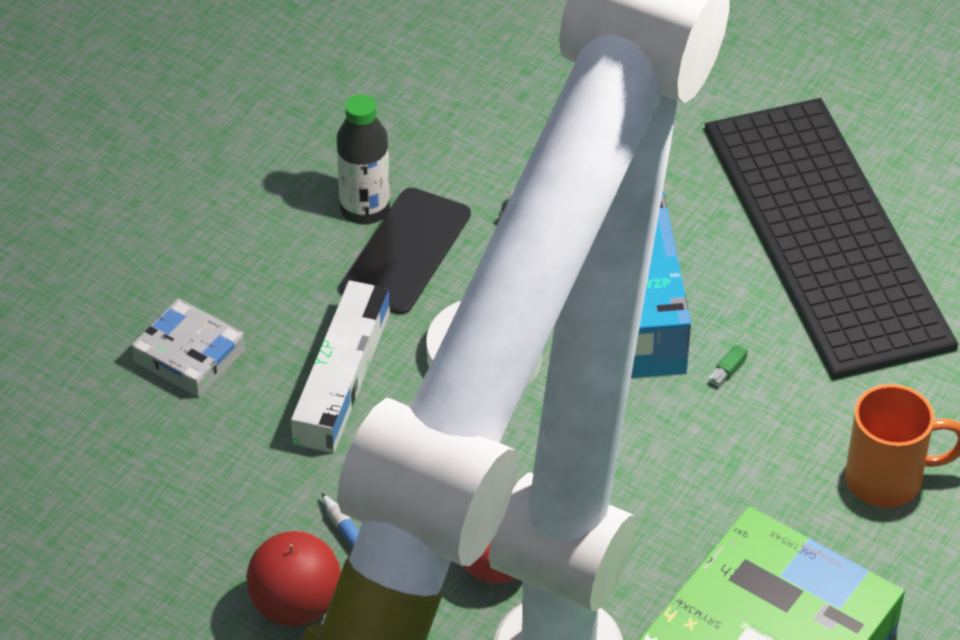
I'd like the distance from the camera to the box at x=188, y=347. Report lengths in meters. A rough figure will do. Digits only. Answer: 2.6
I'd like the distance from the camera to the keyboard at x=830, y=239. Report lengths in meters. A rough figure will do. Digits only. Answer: 2.7
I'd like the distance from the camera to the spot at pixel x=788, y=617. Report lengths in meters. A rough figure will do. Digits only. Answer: 2.4
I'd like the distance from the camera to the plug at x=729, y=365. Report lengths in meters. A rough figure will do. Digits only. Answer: 2.6
